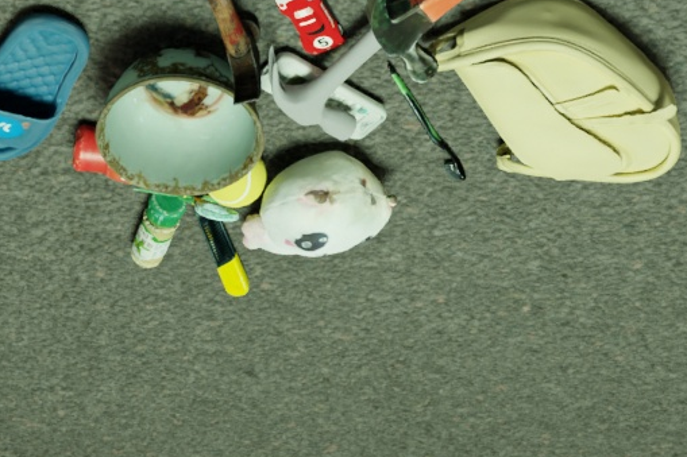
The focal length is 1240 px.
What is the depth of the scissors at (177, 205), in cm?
130.2
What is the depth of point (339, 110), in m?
1.208
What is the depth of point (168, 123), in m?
1.145
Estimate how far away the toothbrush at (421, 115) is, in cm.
124.8
